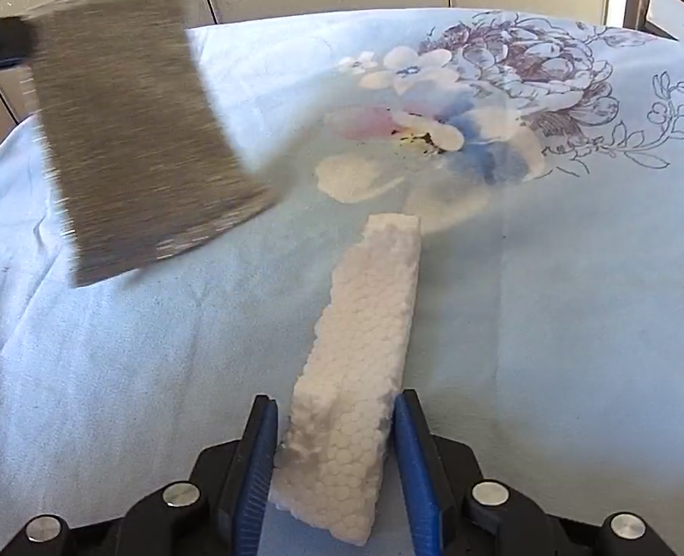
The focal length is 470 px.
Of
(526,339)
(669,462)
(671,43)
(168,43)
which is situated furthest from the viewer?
(671,43)

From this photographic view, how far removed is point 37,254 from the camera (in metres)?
0.202

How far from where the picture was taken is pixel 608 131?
0.188 meters

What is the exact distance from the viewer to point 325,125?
8.69 inches

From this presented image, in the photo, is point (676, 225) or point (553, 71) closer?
point (676, 225)

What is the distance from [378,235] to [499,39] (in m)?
0.167

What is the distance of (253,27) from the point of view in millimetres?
292

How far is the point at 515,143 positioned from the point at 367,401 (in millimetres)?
136

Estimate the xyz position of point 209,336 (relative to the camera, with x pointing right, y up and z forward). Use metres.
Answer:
(-0.046, -0.020, 0.158)

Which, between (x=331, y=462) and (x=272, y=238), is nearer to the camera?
(x=331, y=462)

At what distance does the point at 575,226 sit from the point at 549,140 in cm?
5.1

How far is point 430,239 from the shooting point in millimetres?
169

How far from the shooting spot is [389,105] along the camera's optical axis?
22.3 cm

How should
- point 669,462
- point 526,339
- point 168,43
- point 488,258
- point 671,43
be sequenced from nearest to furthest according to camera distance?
point 669,462, point 526,339, point 488,258, point 168,43, point 671,43

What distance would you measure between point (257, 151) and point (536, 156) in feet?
0.421

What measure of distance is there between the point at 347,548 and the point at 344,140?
0.170 metres

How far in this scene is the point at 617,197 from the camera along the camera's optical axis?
0.166m

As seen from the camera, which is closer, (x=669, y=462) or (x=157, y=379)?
(x=669, y=462)

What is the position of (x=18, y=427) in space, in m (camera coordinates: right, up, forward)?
(-0.126, -0.058, 0.143)

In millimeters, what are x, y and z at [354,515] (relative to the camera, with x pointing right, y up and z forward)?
(3, -60, 108)

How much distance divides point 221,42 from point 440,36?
0.152 metres

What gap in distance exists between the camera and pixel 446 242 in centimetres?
16.7

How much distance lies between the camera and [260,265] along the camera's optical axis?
0.174m
